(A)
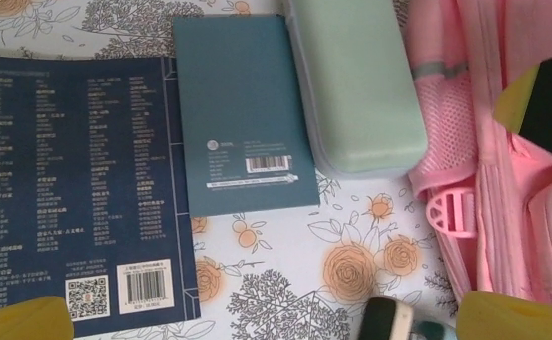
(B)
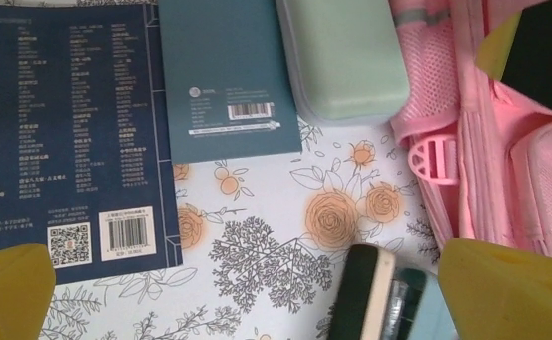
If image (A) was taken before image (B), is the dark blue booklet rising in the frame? Yes
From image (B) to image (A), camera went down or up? Up
